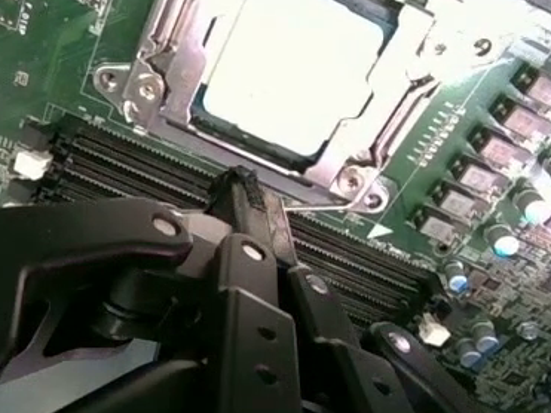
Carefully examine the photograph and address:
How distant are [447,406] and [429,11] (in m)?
0.11

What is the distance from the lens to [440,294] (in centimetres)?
20.9

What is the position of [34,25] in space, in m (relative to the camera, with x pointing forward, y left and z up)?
(0.172, 0.072, 0.054)

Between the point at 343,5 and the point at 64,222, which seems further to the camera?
the point at 343,5

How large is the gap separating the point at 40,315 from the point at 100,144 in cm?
10.3

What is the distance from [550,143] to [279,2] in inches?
3.78

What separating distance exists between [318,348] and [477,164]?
0.354 ft

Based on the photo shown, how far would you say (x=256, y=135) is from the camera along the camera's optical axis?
0.18 meters

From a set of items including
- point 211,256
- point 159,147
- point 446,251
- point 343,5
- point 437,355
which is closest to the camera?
point 211,256

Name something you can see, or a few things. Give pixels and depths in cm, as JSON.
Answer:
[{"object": "silvery bracket", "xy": [174, 39], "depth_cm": 16.9}, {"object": "socket", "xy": [287, 60], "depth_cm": 17.2}]

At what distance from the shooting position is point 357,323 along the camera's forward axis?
22.8cm

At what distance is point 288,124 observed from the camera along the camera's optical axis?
7.13 inches

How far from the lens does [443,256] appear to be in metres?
0.22

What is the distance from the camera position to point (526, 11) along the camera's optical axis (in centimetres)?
17.4

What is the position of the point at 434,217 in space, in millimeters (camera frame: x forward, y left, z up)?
(200, -51, -4)

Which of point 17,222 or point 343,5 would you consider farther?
point 343,5

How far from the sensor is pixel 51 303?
0.09m

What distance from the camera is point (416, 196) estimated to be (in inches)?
8.02
